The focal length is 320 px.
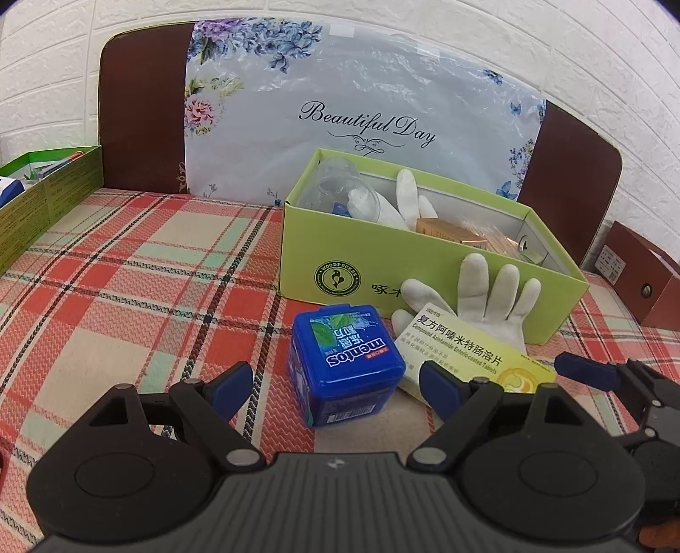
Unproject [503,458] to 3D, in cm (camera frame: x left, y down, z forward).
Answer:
(-3.4, 3.5, 5.1)

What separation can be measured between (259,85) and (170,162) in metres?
0.17

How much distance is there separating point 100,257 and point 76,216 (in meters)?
0.14

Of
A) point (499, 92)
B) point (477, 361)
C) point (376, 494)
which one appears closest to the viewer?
point (376, 494)

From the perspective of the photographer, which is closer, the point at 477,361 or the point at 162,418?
the point at 162,418

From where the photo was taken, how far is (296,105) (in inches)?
13.20

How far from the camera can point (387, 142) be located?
363mm

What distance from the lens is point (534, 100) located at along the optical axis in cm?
30.9

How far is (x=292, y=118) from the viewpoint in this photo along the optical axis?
0.35 metres

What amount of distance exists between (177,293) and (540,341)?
13.69 inches

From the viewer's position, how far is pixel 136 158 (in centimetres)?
36.9

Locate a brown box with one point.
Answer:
(638,272)

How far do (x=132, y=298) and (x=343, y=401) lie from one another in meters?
0.20

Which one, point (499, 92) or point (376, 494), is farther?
point (499, 92)

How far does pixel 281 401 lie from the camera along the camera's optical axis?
0.19 m

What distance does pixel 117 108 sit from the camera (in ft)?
1.05

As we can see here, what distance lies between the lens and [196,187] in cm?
40.3

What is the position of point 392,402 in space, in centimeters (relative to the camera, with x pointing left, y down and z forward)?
(-3.9, 7.9, 20.5)
